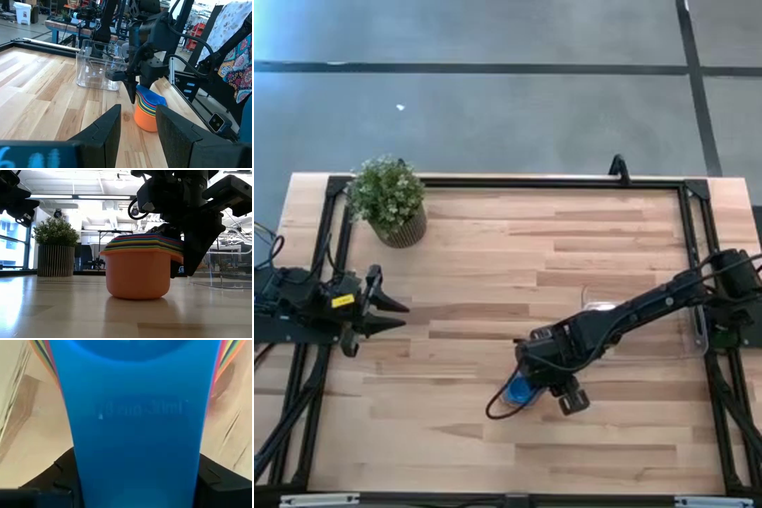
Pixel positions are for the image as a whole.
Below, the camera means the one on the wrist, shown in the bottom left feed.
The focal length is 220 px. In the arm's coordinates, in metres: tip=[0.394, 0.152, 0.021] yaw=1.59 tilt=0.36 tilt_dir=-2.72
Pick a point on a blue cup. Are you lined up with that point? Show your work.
Blue cup: at (130, 365)
Where the gripper would land: (127, 443)
Gap right in the picture: about 0.003 m
Gap up in the picture: about 0.031 m
Picture right, in the arm's axes = (cos(yaw), sin(yaw)) = (cos(1.59), sin(1.59)) = (-0.019, 1.000)
Picture up, in the arm's axes = (-sin(yaw), cos(yaw)) = (-1.000, -0.019)
Move = gap right * picture right + gap up * picture up = 0.003 * (-0.019, 1.000) + 0.031 * (-1.000, -0.019) = (-0.031, 0.002) m
Goal = tip + move = (0.394, 0.152) + (-0.031, 0.002) = (0.363, 0.154) m
Distance to move = sqrt((-0.031)^2 + 0.002^2) = 0.031 m
Lined up (within 0.02 m)? 0.031 >= 0.02, so no
